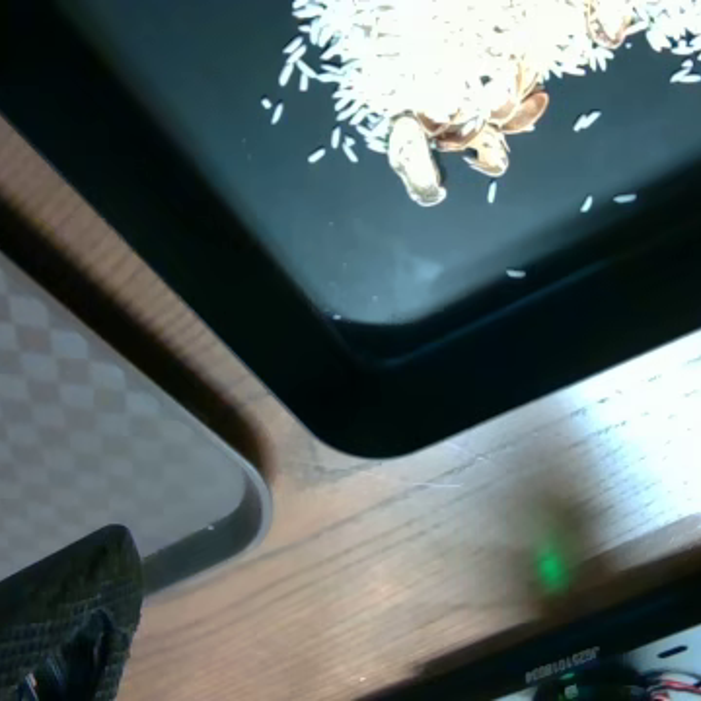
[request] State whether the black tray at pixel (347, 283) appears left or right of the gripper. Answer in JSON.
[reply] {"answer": "left"}
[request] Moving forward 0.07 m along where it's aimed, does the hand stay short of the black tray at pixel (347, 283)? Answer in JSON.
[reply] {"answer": true}
